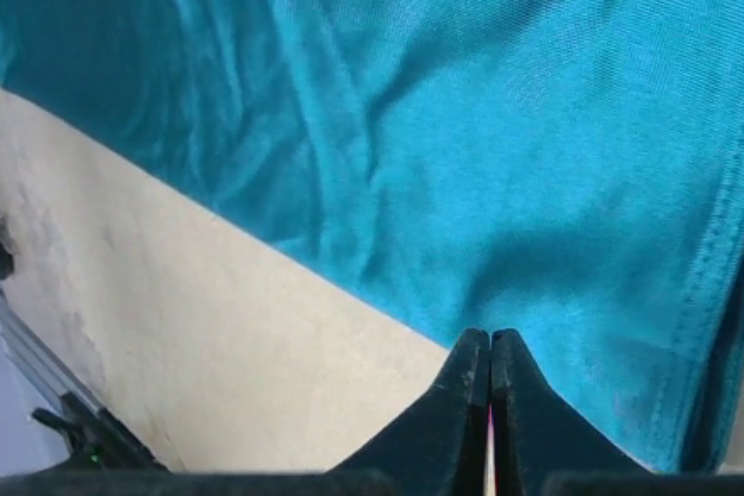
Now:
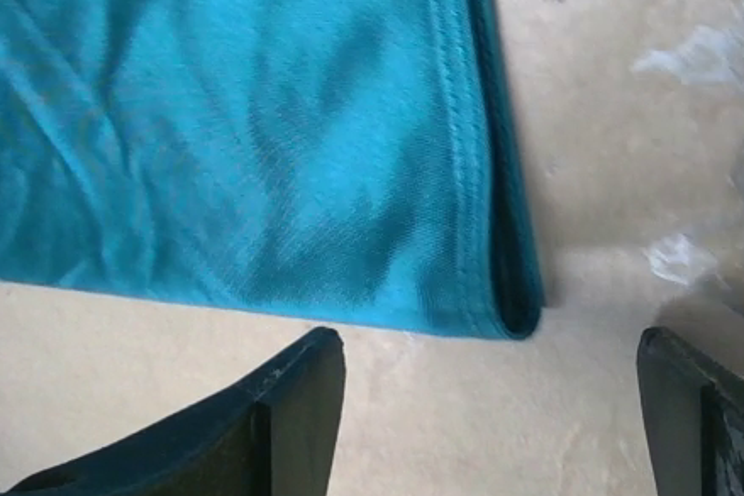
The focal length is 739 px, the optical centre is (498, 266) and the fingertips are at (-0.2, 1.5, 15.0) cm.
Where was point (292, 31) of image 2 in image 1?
[575, 144]
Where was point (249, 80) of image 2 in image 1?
[515, 162]
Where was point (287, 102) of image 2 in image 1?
[544, 195]
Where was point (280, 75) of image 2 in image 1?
[547, 171]
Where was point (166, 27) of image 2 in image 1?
[454, 92]
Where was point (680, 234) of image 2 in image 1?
out of view
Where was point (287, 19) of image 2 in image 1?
[574, 133]
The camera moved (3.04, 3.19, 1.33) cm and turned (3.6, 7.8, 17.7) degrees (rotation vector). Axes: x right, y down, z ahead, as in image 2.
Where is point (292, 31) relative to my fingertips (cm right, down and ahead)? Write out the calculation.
Same point in image 1: (575, 144)
Lens distortion: small
Without the rotation = (575, 144) rotated by (-3.6, -7.8, -17.7) degrees = (442, 189)
Disparity in y = 189 − 31 = 158 px
Pixels from centre = 189 − 266 = -77 px
Depth = (focal length × move down − pixels from centre × move ahead) ÷ disparity = (739 × 3.19 − (-77) × 1.33) ÷ 158 = (2357.41 − (-102.41)) ÷ 158 = 2459.82 ÷ 158 = 15.6 cm
Right of the camera = (x − centre x) × depth ÷ focal length = (292 − 498) × 15.6 ÷ 739 = -4.3 cm
Down from the camera = (y − centre y) × depth ÷ focal length = (31 − 266) × 15.6 ÷ 739 = -5.0 cm
Offset = (right, down, depth) − fingertips = (-4.3, -5.0, 15.6) − (-0.2, 1.5, 15.0) = (-4.1, -6.5, 0.6) cm
Between the fingers? no
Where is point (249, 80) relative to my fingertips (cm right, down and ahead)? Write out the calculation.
Same point in image 1: (515, 162)
Lens distortion: small
Without the rotation = (515, 162) rotated by (-3.6, -7.8, -17.7) degrees = (390, 223)
Disparity in y = 223 − 80 = 143 px
Pixels from centre = 223 − 266 = -43 px
Depth = (focal length × move down − pixels from centre × move ahead) ÷ disparity = (739 × 3.19 − (-43) × 1.33) ÷ 143 = (2357.41 − (-57.19)) ÷ 143 = 2414.6 ÷ 143 = 16.9 cm
Right of the camera = (x − centre x) × depth ÷ focal length = (249 − 498) × 16.9 ÷ 739 = -5.7 cm
Down from the camera = (y − centre y) × depth ÷ focal length = (80 − 266) × 16.9 ÷ 739 = -4.3 cm
Offset = (right, down, depth) − fingertips = (-5.7, -4.3, 16.9) − (-0.2, 1.5, 15.0) = (-5.5, -5.8, 1.9) cm
Between the fingers? no
